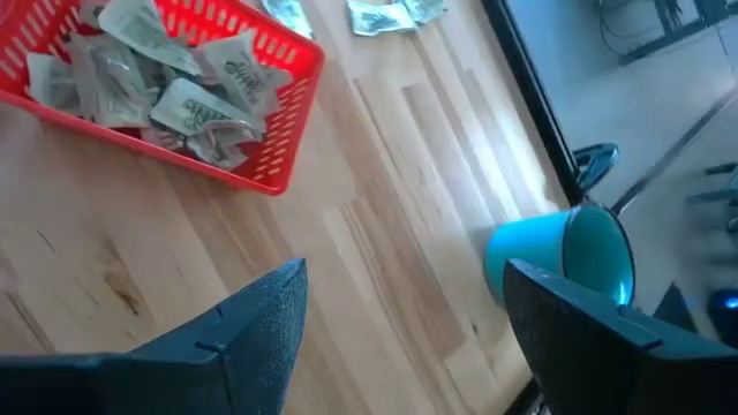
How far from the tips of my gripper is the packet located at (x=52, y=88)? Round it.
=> 23 centimeters
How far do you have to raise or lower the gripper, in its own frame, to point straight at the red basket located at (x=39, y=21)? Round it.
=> Up 8 centimeters
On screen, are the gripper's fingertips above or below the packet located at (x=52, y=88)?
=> Below
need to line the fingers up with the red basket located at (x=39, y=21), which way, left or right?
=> Left
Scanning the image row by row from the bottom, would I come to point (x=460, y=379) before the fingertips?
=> Yes
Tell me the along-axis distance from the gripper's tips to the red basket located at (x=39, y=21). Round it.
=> 12 centimeters
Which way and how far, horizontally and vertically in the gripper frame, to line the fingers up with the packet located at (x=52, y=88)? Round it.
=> Left 19 centimeters; up 5 centimeters
